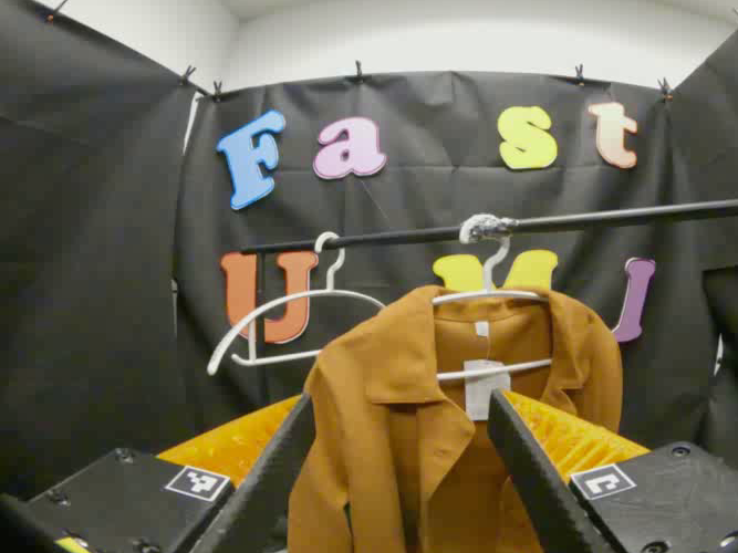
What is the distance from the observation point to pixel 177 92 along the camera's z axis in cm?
102.9

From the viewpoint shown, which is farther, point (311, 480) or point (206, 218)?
point (206, 218)

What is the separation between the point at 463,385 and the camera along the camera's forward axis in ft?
1.208

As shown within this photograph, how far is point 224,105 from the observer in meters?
1.128

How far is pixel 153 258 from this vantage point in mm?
958

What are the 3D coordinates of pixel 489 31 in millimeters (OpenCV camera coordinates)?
(556, -1342, 1253)

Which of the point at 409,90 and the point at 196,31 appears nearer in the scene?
the point at 409,90

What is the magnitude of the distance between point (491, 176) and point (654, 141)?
557mm

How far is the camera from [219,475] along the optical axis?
8.1 cm

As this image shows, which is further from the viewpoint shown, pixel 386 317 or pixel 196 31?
pixel 196 31

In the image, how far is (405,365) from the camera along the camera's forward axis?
12.16 inches

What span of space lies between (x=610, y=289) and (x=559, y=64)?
0.870 meters

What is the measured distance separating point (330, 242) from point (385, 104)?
77.4 cm

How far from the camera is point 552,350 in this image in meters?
0.350

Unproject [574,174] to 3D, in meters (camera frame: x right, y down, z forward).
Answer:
(0.568, -0.314, 0.823)

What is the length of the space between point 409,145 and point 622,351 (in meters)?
0.912

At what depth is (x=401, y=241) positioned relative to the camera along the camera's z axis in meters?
0.419

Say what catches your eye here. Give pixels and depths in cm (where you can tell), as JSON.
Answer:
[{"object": "brown shirt", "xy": [384, 457], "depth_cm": 30.2}, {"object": "black rail", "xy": [672, 214], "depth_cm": 23.7}, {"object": "empty white hanger", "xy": [286, 312]}]
